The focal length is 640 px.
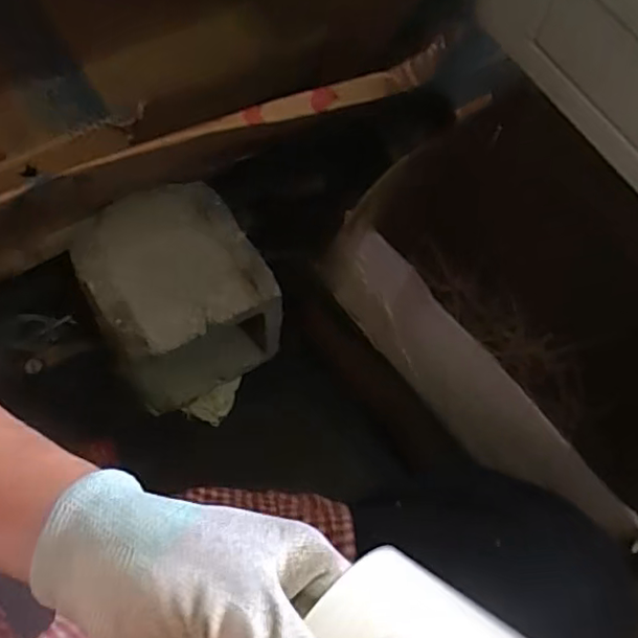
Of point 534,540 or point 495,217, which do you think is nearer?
point 534,540

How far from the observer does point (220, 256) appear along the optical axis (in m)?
0.74

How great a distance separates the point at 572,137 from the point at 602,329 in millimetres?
242

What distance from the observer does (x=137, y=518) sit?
0.817 feet

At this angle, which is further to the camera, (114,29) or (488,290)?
(488,290)

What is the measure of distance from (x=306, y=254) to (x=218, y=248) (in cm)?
33.7

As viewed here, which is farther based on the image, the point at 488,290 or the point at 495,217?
the point at 488,290

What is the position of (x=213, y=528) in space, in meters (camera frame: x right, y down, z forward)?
(-0.040, 0.081, 0.247)

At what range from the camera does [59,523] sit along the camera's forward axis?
253 millimetres

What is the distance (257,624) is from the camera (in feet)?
0.71

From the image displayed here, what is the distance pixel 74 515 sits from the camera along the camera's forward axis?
0.25 metres

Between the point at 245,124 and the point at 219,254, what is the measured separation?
7.28 inches

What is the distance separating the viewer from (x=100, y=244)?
0.74 meters

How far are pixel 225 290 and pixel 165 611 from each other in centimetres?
52.9

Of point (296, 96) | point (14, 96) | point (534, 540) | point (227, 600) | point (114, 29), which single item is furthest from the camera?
point (14, 96)

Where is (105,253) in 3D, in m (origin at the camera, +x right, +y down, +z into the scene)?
(-0.243, -0.074, 0.729)

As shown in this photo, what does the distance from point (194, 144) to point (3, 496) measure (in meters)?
0.40

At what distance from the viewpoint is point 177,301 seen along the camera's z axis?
28.44 inches

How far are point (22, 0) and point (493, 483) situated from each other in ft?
2.20

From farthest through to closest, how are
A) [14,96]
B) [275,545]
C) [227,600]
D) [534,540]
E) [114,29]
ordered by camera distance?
[14,96], [114,29], [534,540], [275,545], [227,600]

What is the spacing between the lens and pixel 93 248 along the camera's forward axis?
0.74 meters

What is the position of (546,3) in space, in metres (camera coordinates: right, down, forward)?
(0.160, -0.221, 0.452)

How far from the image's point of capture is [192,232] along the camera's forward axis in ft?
2.46
